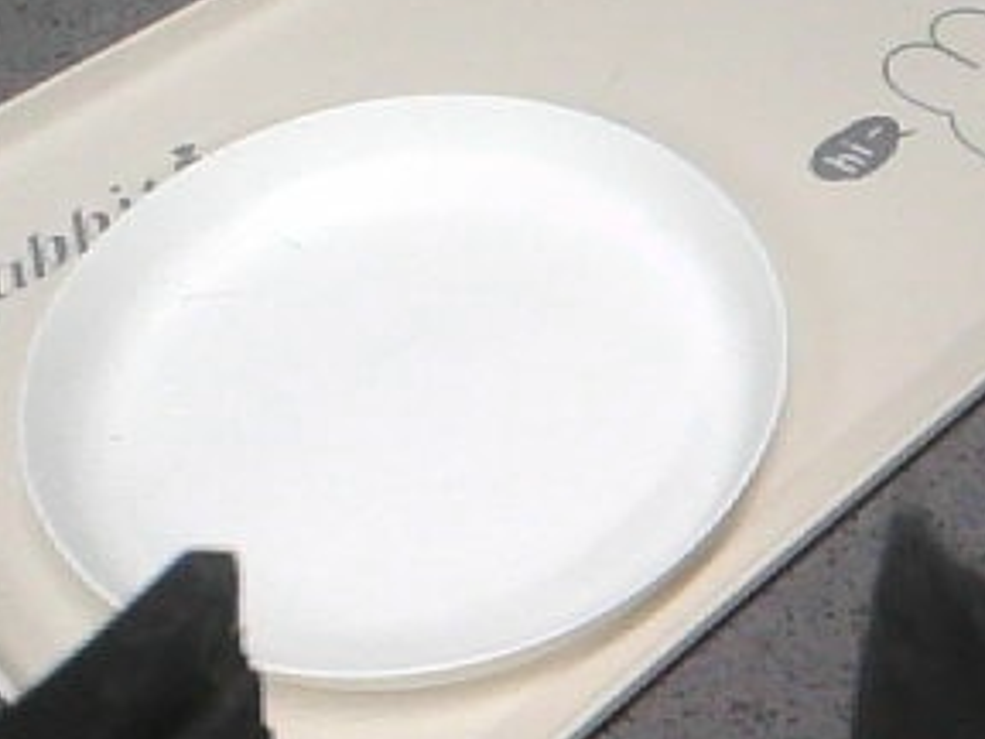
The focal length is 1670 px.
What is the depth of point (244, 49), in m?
0.518
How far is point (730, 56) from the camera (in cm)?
49.9
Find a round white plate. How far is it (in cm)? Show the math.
Location: (432, 354)
Edge pixels: (25, 391), (781, 391)
Size in pixels = 781 − 25 = 756 px
Real size ≈ 17.9 cm
Distance = focal length × real size ÷ size in pixels = 1670 × 17.9 ÷ 756 = 39.5 cm
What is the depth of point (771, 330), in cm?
40.2
